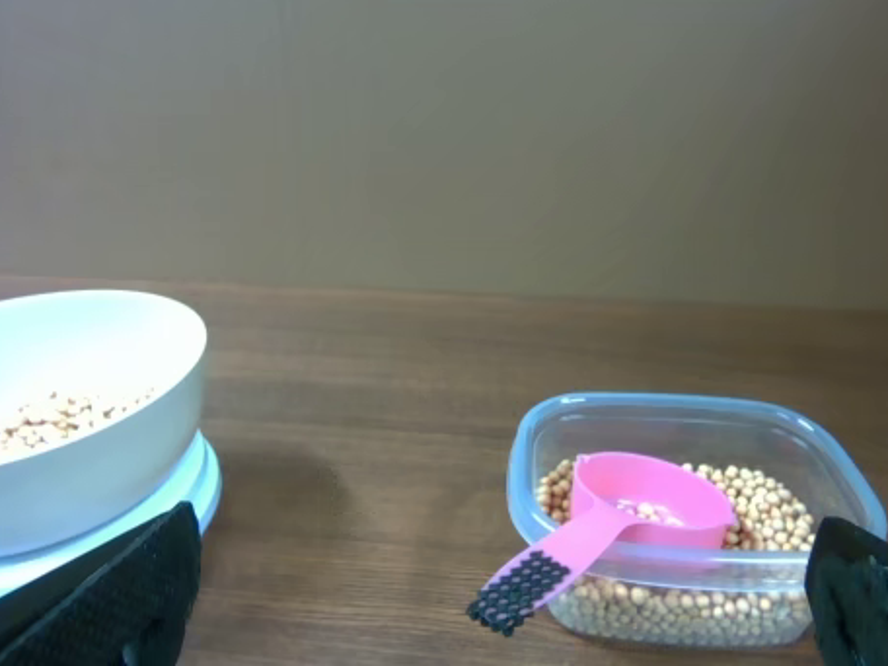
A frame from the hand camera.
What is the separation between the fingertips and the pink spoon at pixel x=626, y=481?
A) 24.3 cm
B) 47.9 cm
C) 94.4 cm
A)

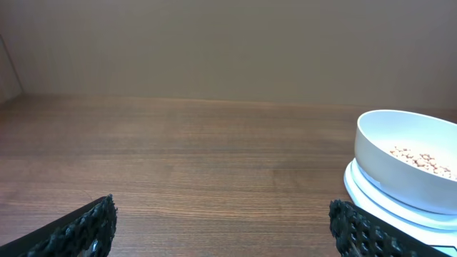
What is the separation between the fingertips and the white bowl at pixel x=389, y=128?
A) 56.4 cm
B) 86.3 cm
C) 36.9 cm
C)

